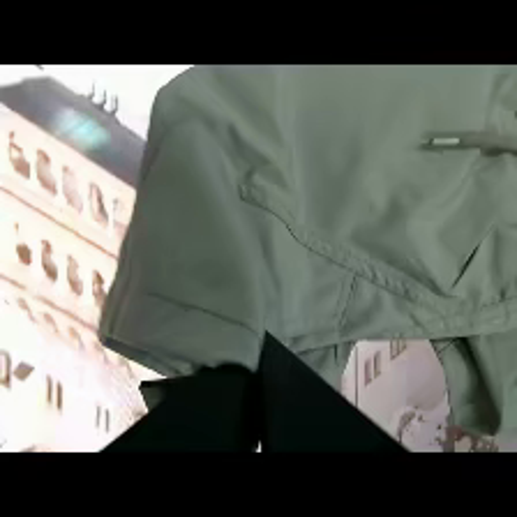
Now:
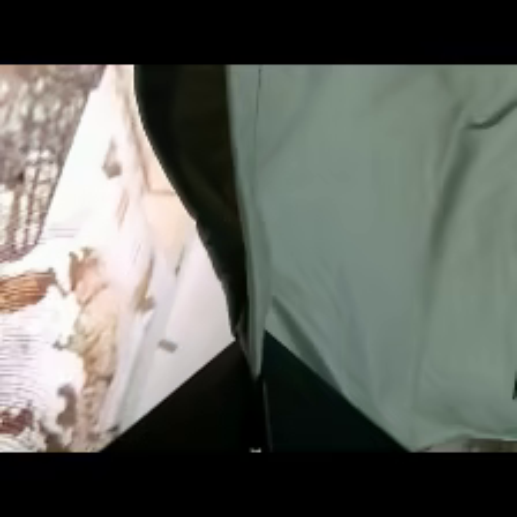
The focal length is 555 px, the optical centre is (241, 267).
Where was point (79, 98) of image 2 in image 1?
out of view
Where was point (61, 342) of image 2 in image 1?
out of view
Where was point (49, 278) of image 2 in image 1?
out of view
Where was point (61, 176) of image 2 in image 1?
out of view
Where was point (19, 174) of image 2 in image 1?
out of view
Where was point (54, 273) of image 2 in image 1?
out of view
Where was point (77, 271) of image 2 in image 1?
out of view
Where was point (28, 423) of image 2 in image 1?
out of view
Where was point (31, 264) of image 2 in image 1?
out of view
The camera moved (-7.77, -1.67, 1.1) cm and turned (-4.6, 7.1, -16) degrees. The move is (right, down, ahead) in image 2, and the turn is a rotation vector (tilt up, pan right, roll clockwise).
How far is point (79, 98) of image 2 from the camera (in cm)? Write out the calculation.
Same point in image 1: out of view, so can't triangulate
Depth ~ 19.5 cm
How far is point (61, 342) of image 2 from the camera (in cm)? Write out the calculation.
Same point in image 1: out of view, so can't triangulate
Depth ~ 21.5 cm
